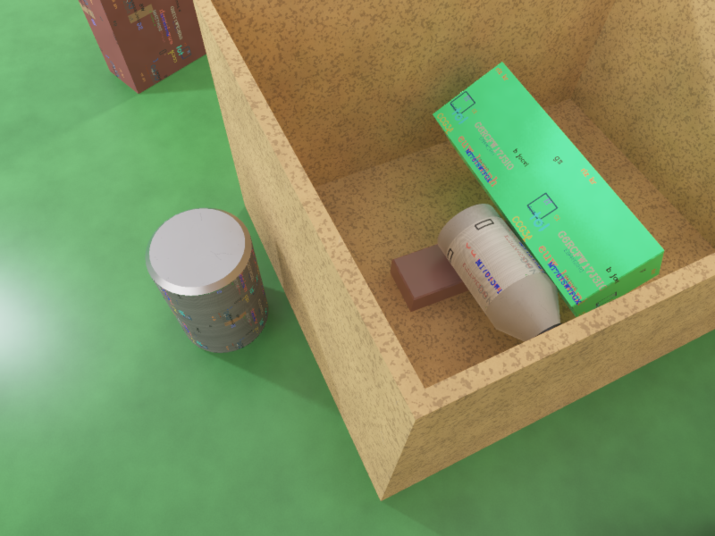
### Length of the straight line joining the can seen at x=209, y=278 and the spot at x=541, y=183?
260 millimetres.

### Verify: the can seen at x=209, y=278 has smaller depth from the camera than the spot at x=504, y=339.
Yes.

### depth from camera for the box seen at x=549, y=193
413 millimetres.

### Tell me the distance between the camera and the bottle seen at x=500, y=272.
402 millimetres.

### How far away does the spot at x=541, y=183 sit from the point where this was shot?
418 millimetres.

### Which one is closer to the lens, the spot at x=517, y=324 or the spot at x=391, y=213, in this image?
The spot at x=517, y=324.

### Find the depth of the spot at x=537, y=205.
415 millimetres.

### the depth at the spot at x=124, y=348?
452 millimetres.

